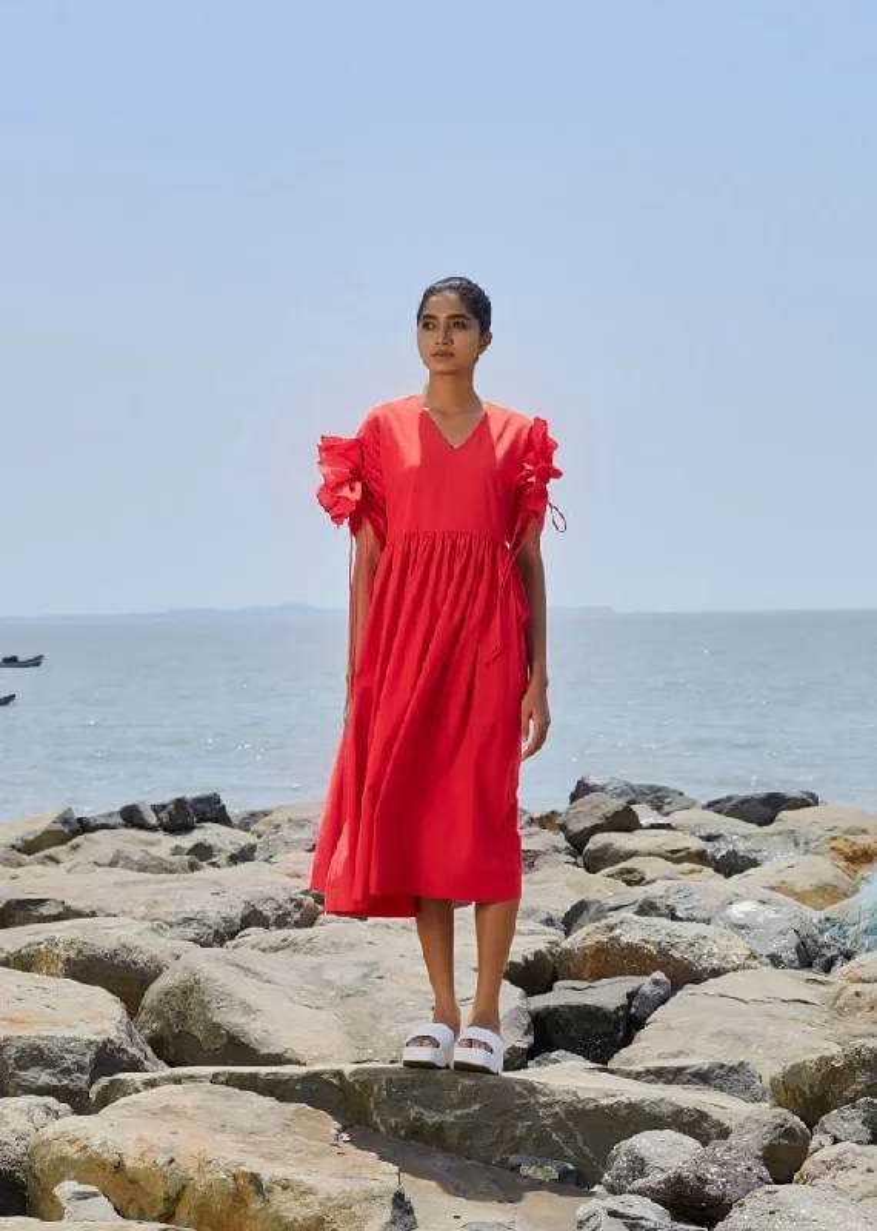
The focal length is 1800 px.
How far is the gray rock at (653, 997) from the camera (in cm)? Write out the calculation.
Edges: (668, 978), (629, 1019)
Actual size ≈ 18.9 cm
Apparent size = √((668 - 629)² + (1019 - 978)²) = 57 px
Depth = focal length × actual size / apparent size = 1800 × 18.9 / 57 = 596.8 cm
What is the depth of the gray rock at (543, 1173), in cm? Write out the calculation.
Edges: (506, 1164), (580, 1176)
Actual size ≈ 17.9 cm
Apparent size = √((580 - 506)² + (1176 - 1164)²) = 75 px
Depth = focal length × actual size / apparent size = 1800 × 17.9 / 75 = 429.6 cm
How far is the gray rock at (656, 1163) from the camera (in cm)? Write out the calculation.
Edges: (601, 1186), (700, 1142)
Actual size ≈ 24.3 cm
Apparent size = √((700 - 601)² + (1186 - 1142)²) = 108 px
Depth = focal length × actual size / apparent size = 1800 × 24.3 / 108 = 405.0 cm
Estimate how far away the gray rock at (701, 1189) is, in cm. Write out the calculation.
Edges: (629, 1190), (771, 1180)
Actual size ≈ 30.9 cm
Apparent size = √((771 - 629)² + (1190 - 1180)²) = 142 px
Depth = focal length × actual size / apparent size = 1800 × 30.9 / 142 = 391.7 cm
